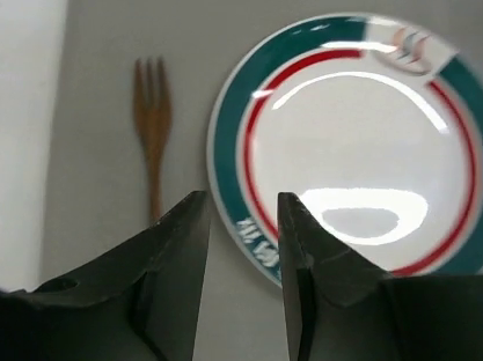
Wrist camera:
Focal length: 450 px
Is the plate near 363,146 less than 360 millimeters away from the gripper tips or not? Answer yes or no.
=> Yes.
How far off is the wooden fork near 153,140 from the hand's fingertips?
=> Measured at the fingertips, my distance to the wooden fork near 153,140 is 14.9 centimeters.
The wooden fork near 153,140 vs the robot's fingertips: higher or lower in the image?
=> The wooden fork near 153,140 is higher in the image.
